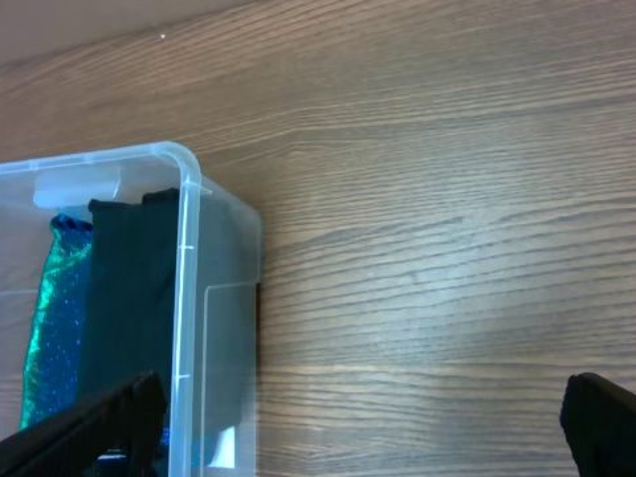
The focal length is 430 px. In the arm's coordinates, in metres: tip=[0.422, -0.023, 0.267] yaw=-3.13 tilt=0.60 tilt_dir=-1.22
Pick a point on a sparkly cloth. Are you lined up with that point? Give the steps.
Sparkly cloth: at (51, 370)
Spot straight below the gripper: (438, 321)
Offset right in the picture: about -0.355 m
Offset up in the picture: about -0.049 m
Picture right, in the arm's axes = (cos(yaw), sin(yaw)) = (cos(-3.13), sin(-3.13)) = (-1.000, -0.012)
Picture up, in the arm's axes = (-sin(yaw), cos(yaw)) = (0.012, -1.000)
Move = offset right * picture right + offset up * picture up = -0.355 * (-1.000, -0.012) + (-0.049) * (0.012, -1.000) = (0.354, 0.053) m
Goal = tip + move = (0.422, -0.023) + (0.354, 0.053) = (0.776, 0.030) m
Distance to move = sqrt(0.354^2 + 0.053^2) = 0.358 m
Lined up (within 0.02 m)? 0.358 >= 0.02, so no
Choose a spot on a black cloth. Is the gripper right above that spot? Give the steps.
Black cloth: at (126, 337)
Spot straight below the gripper: (438, 321)
Offset right in the picture: about -0.245 m
Offset up in the picture: about -0.013 m
Picture right, in the arm's axes = (cos(yaw), sin(yaw)) = (cos(-3.13), sin(-3.13)) = (-1.000, -0.012)
Picture up, in the arm's axes = (-sin(yaw), cos(yaw)) = (0.012, -1.000)
Move = offset right * picture right + offset up * picture up = -0.245 * (-1.000, -0.012) + (-0.013) * (0.012, -1.000) = (0.245, 0.016) m
Goal = tip + move = (0.422, -0.023) + (0.245, 0.016) = (0.667, -0.007) m
Distance to move = sqrt(0.245^2 + 0.016^2) = 0.246 m
Lined up (within 0.02 m)? 0.246 >= 0.02, so no
